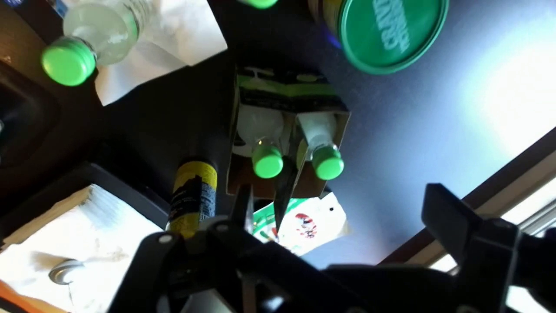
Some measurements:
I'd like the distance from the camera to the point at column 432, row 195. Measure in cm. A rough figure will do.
15
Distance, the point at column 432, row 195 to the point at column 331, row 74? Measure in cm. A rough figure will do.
29
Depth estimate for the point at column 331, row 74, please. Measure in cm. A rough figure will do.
41
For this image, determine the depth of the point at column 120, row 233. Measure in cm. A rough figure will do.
41
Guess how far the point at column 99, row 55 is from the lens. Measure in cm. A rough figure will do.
23
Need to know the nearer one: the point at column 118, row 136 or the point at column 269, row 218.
point at column 118, row 136
